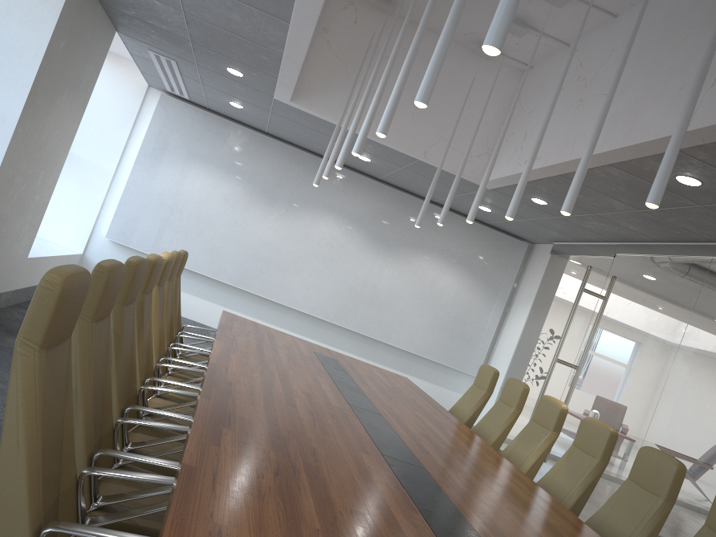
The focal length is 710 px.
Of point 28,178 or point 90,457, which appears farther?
point 28,178

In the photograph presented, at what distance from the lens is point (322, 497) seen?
2696 mm

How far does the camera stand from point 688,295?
25.6 feet

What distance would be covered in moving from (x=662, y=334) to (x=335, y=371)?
3895 millimetres

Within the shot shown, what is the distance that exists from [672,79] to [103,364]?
4.50 metres

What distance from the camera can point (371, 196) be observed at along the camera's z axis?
11.9 metres

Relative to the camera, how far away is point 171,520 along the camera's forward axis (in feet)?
6.47

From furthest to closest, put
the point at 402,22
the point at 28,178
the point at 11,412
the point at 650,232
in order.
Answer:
the point at 402,22, the point at 650,232, the point at 28,178, the point at 11,412

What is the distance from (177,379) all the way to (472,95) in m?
5.31

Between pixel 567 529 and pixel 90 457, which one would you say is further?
pixel 567 529

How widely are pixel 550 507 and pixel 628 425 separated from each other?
4.28 m

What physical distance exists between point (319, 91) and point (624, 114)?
3977mm

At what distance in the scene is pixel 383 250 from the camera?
1195cm

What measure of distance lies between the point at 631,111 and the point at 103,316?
4.51m

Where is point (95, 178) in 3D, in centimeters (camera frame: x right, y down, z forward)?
(-417, -143, 1132)

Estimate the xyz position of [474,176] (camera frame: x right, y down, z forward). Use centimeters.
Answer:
(148, -117, 906)

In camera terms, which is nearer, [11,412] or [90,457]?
[11,412]

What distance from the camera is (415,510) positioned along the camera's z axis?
3.01 m

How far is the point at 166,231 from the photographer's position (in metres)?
11.4

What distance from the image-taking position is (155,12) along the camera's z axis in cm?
704

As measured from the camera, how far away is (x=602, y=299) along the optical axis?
9.50 metres

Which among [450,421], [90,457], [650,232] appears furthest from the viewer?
[650,232]

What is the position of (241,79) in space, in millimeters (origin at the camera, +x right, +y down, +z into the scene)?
(-1399, -2259, 8534)
